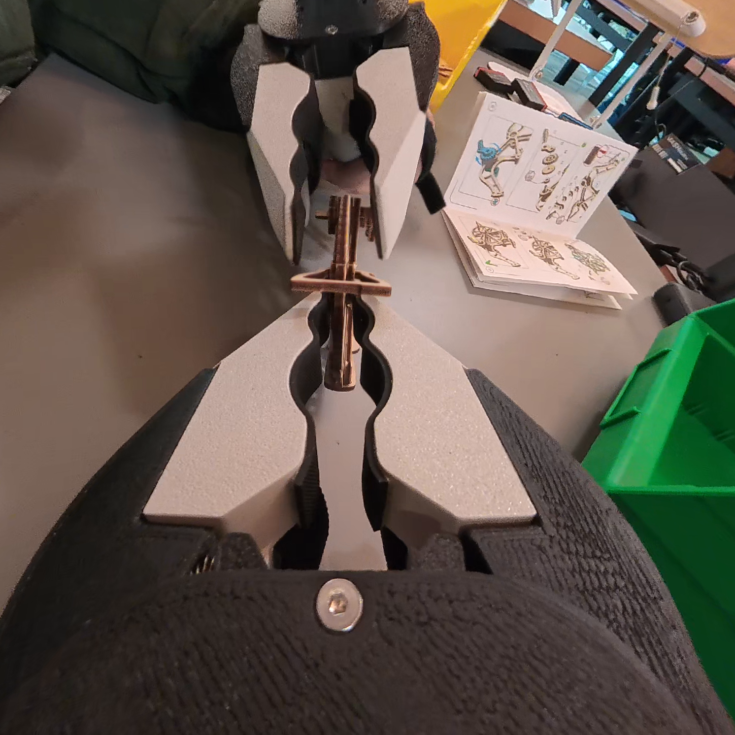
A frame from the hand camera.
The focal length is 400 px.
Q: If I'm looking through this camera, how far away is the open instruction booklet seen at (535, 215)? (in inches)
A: 14
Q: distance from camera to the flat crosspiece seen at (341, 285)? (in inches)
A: 5
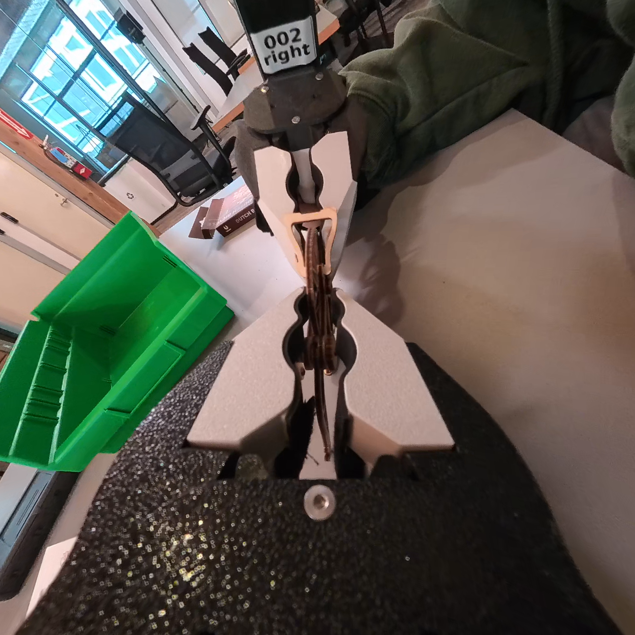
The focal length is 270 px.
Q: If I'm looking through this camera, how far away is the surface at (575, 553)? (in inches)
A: 4
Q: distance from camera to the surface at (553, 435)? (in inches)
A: 4
